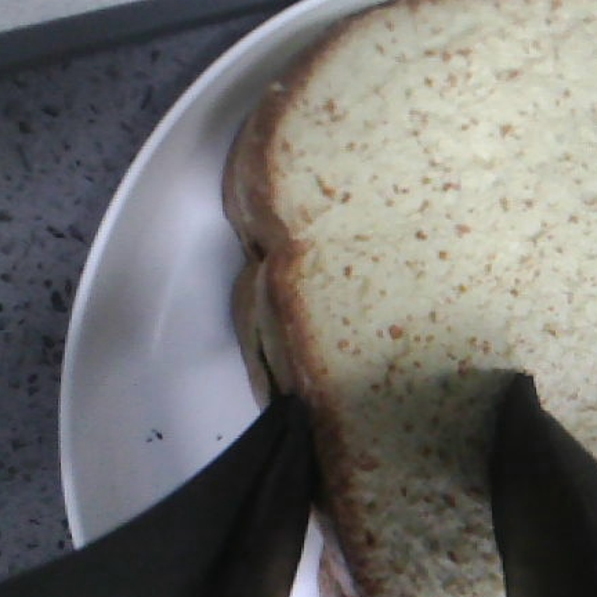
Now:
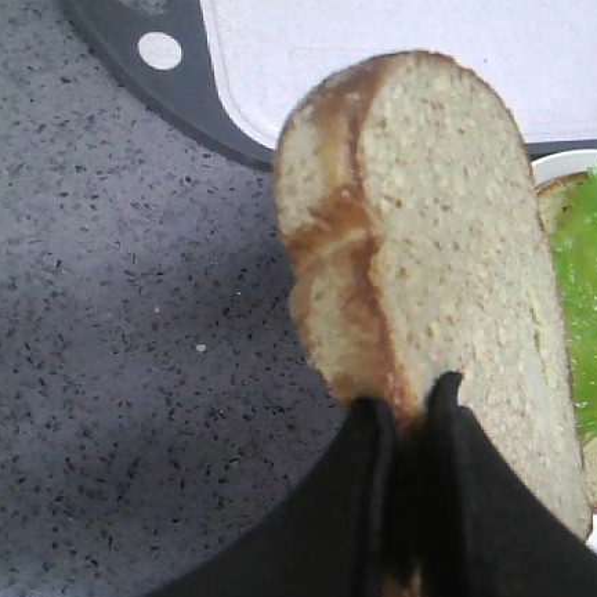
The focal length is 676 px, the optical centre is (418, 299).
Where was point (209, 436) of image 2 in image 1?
out of view
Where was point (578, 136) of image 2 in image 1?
out of view
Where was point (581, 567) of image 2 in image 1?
on the gripper
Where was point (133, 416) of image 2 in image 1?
out of view
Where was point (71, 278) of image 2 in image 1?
out of view
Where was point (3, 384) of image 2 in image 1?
out of view
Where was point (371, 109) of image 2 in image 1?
moved
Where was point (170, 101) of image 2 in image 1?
out of view
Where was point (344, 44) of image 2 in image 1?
out of view
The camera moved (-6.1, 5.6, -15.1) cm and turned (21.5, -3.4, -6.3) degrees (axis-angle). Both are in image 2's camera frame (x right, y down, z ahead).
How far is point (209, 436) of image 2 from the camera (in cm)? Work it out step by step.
Same point in image 1: out of view, so can't triangulate
Depth by eye ≈ 22.9 cm
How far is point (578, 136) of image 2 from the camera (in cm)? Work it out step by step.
Same point in image 1: out of view, so can't triangulate
Depth by eye ≈ 31.9 cm
